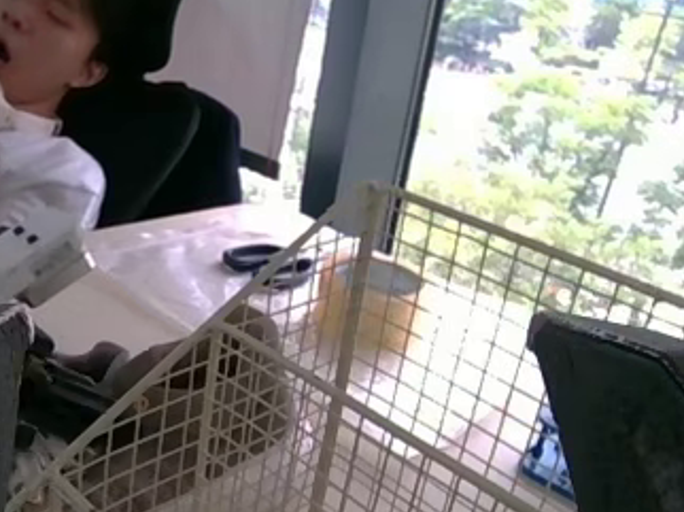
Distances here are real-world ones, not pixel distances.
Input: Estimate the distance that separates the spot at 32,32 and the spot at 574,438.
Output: 964 mm.
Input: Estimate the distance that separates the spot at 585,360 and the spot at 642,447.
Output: 15 mm.
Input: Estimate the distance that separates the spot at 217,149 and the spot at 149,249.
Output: 196 mm.
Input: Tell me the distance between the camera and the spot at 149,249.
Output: 864 mm.
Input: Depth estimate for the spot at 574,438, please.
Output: 94 mm.
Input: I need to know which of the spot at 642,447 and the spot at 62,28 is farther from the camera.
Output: The spot at 62,28.
